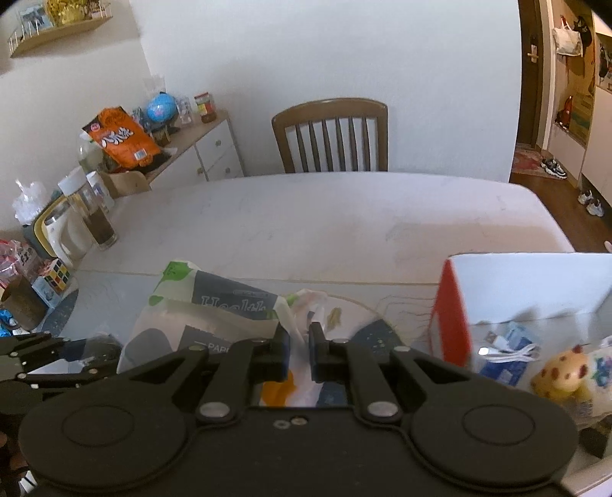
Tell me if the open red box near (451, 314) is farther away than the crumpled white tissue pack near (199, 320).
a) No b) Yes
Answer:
b) Yes
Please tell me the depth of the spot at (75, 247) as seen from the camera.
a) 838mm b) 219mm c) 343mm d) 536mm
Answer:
d) 536mm
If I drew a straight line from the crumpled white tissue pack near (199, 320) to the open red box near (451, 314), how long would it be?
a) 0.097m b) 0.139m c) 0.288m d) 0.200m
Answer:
d) 0.200m
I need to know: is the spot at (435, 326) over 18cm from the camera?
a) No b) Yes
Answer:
b) Yes
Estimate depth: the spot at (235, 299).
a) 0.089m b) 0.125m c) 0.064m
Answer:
b) 0.125m
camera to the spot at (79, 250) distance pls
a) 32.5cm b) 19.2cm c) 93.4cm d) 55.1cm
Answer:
d) 55.1cm
